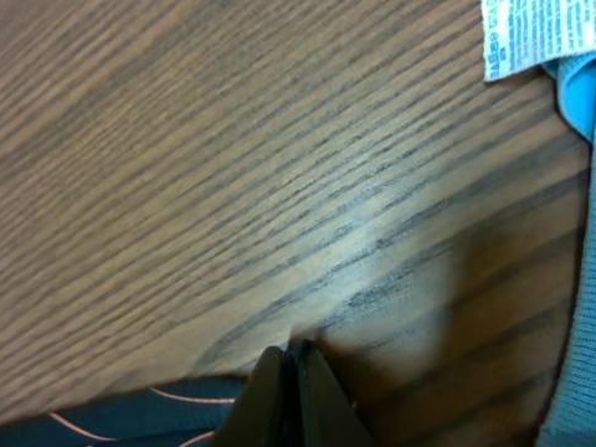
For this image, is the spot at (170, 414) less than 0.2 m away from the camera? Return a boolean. true
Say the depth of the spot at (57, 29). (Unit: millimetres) 138 mm
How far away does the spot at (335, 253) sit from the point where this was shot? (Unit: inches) 4.0 in
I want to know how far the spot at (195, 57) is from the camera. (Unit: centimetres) 11.9 cm
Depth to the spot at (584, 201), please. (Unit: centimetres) 8.6 cm
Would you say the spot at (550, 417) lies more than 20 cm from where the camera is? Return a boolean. false
